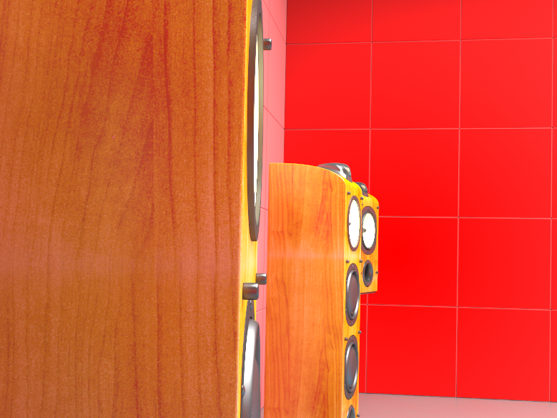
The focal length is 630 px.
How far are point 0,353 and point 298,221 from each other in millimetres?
1480

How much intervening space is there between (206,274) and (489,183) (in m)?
3.38

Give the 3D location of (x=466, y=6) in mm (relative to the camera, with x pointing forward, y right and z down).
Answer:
(3572, 1060, -1138)

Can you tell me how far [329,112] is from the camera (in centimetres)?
367

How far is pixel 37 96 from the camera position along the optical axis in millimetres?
336

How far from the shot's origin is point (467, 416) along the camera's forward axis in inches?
119

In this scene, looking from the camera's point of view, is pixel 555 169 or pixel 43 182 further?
pixel 555 169

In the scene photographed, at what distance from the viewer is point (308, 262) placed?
1.77 metres

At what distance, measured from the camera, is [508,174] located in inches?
136

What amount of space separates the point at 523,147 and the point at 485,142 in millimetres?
207

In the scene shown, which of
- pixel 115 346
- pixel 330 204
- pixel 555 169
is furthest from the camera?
pixel 555 169

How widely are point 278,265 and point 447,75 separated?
2201 millimetres

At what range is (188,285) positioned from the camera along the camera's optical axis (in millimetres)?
329

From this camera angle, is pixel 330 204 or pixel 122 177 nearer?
pixel 122 177

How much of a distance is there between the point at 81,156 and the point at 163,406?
0.14m

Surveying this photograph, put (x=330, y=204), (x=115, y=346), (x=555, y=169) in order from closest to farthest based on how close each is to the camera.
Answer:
(x=115, y=346), (x=330, y=204), (x=555, y=169)

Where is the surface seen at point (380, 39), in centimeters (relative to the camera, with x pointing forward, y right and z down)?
(365, 59, -97)

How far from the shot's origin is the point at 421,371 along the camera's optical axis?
3472 millimetres

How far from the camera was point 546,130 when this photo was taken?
344 centimetres

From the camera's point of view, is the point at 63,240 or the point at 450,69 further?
the point at 450,69

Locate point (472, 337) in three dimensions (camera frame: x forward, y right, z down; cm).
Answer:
(344, 108, 71)

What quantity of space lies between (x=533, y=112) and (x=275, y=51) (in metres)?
1.45

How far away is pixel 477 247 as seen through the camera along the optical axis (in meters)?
3.47
